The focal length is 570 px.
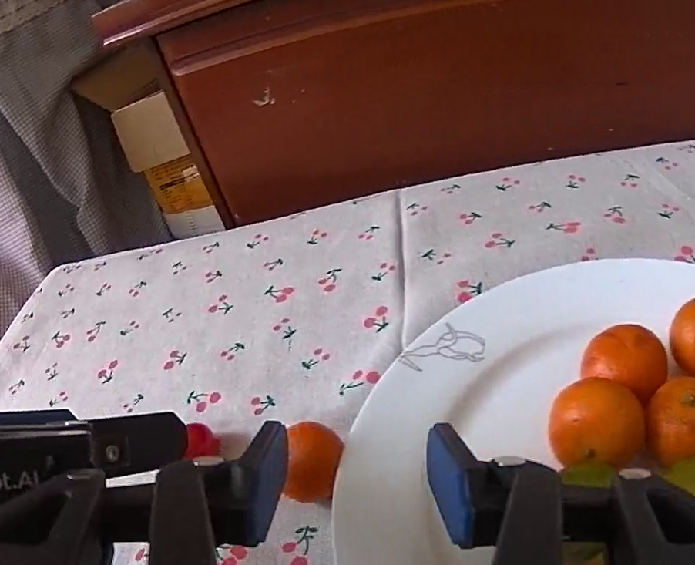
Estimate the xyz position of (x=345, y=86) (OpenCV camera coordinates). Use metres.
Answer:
(-0.001, -0.122, 0.345)

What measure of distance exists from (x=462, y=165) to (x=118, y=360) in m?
0.243

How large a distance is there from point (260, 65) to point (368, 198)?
0.110 metres

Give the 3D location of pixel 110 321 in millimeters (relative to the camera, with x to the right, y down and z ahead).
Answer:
(-149, 23, 339)

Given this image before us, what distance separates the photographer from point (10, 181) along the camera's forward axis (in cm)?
47.1

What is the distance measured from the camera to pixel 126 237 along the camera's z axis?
573 millimetres

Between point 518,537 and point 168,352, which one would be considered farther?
point 168,352

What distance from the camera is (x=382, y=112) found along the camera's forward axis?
35.1 centimetres

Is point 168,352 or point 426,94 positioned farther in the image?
point 426,94

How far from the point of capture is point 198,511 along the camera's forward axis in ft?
0.250

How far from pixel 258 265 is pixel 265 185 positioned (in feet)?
0.288

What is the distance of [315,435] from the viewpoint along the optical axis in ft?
0.653

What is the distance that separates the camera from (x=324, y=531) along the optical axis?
191mm

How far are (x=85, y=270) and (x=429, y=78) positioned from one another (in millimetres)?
279

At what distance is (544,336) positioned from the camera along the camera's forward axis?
221 millimetres

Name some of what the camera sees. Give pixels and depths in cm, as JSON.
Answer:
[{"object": "loose tangerine", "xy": [313, 462], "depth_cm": 19.4}, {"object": "plate", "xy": [463, 380], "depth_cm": 21.4}]

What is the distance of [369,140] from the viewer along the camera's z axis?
364mm

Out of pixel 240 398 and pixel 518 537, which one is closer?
pixel 518 537
